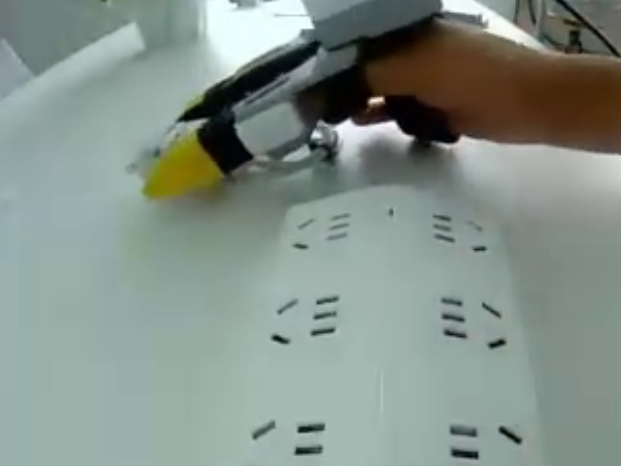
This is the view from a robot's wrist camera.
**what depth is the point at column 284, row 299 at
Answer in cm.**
about 14.7cm

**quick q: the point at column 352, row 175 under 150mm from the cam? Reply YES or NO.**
NO

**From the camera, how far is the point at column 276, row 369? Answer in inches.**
about 4.9in

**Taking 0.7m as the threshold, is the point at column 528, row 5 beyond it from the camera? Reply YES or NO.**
YES

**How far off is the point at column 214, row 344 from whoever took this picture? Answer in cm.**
about 17.0cm

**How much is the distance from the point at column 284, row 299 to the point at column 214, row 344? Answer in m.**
about 0.043m

